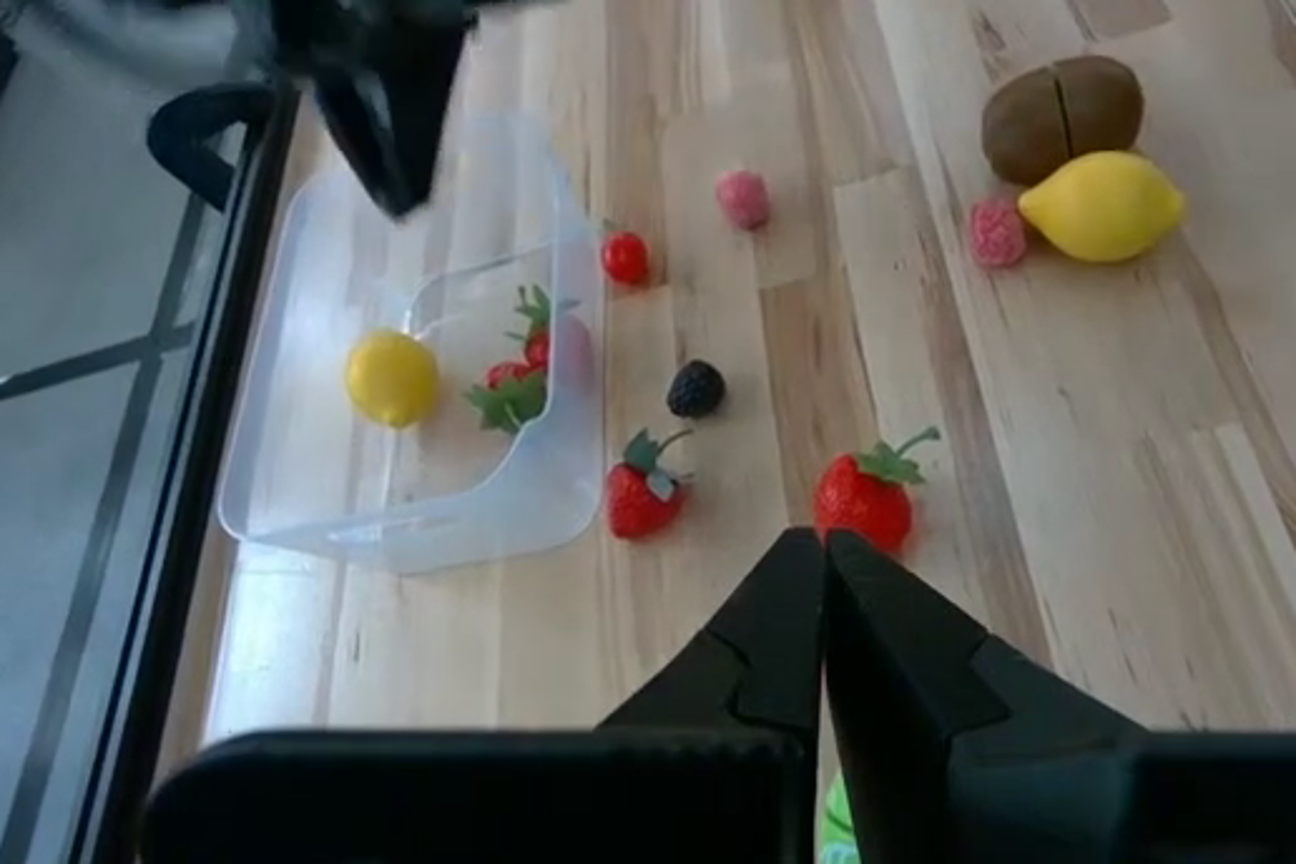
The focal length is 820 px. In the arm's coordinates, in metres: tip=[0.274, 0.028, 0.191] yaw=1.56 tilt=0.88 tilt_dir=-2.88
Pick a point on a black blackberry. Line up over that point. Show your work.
Black blackberry: at (694, 398)
Spot straight below the gripper: (971, 741)
Offset right in the image ≈ -0.099 m
Offset up in the image ≈ 0.141 m
Image right, in the arm's axes = (cos(yaw), sin(yaw)) = (cos(1.56), sin(1.56)) = (0.011, 1.000)
Image up, in the arm's axes = (-sin(yaw), cos(yaw)) = (-1.000, 0.011)
Move = offset right · image right + offset up · image up = -0.099 · (0.011, 1.000) + 0.141 · (-1.000, 0.011) = (-0.142, -0.097) m
New position = tip + move = (0.274, 0.028) + (-0.142, -0.097) = (0.132, -0.069) m
Length of the move = √((-0.142)² + (-0.097)²) = 0.172 m
Lined up before moving (within 0.02 m)? 0.172 ≥ 0.02, so no
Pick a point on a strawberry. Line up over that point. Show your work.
Strawberry: at (644, 488)
Spot straight below the gripper: (971, 741)
Offset right in the image ≈ -0.118 m
Offset up in the image ≈ 0.101 m
Image right, in the arm's axes = (cos(yaw), sin(yaw)) = (cos(1.56), sin(1.56)) = (0.011, 1.000)
Image up, in the arm's axes = (-sin(yaw), cos(yaw)) = (-1.000, 0.011)
Move = offset right · image right + offset up · image up = -0.118 · (0.011, 1.000) + 0.101 · (-1.000, 0.011) = (-0.102, -0.117) m
New position = tip + move = (0.274, 0.028) + (-0.102, -0.117) = (0.172, -0.089) m
Length of the move = √((-0.102)² + (-0.117)²) = 0.155 m
Lined up before moving (within 0.02 m)? 0.155 ≥ 0.02, so no
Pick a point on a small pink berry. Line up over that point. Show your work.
Small pink berry: at (995, 219)
Spot straight below the gripper: (971, 741)
Offset right in the image ≈ 0.036 m
Offset up in the image ≈ 0.202 m
Image right, in the arm's axes = (cos(yaw), sin(yaw)) = (cos(1.56), sin(1.56)) = (0.011, 1.000)
Image up, in the arm's axes = (-sin(yaw), cos(yaw)) = (-1.000, 0.011)
Move = offset right · image right + offset up · image up = 0.036 · (0.011, 1.000) + 0.202 · (-1.000, 0.011) = (-0.202, 0.038) m
New position = tip + move = (0.274, 0.028) + (-0.202, 0.038) = (0.072, 0.066) m
Length of the move = √((-0.202)² + 0.038²) = 0.206 m
Lined up before moving (within 0.02 m)? 0.206 ≥ 0.02, so no
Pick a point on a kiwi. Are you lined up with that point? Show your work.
Kiwi: at (1063, 111)
Spot straight below the gripper: (971, 741)
Offset right in the image ≈ 0.067 m
Offset up in the image ≈ 0.233 m
Image right, in the arm's axes = (cos(yaw), sin(yaw)) = (cos(1.56), sin(1.56)) = (0.011, 1.000)
Image up, in the arm's axes = (-sin(yaw), cos(yaw)) = (-1.000, 0.011)
Move = offset right · image right + offset up · image up = 0.067 · (0.011, 1.000) + 0.233 · (-1.000, 0.011) = (-0.232, 0.070) m
New position = tip + move = (0.274, 0.028) + (-0.232, 0.070) = (0.042, 0.098) m
Length of the move = √((-0.232)² + 0.070²) = 0.242 m
Lined up (within 0.02 m)? 0.242 ≥ 0.02, so no
